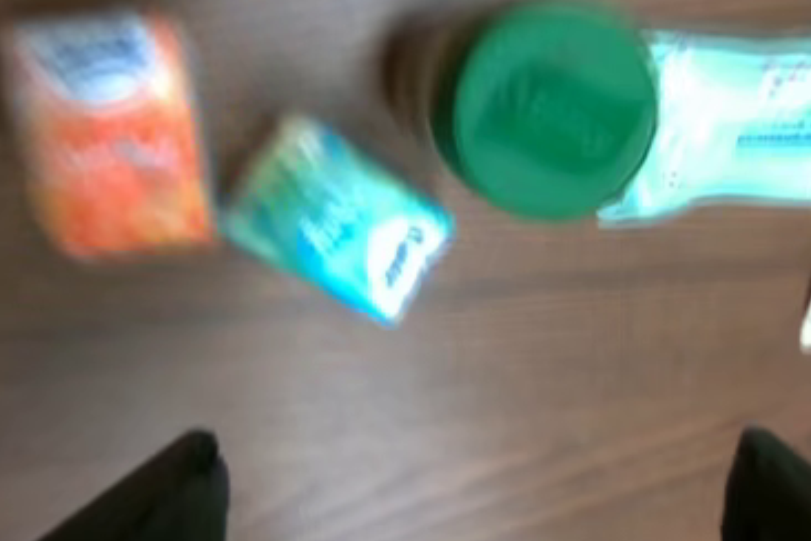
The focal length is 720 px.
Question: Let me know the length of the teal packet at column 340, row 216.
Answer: Around 77 mm, longest side.

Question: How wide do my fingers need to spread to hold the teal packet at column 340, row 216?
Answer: 50 mm wide.

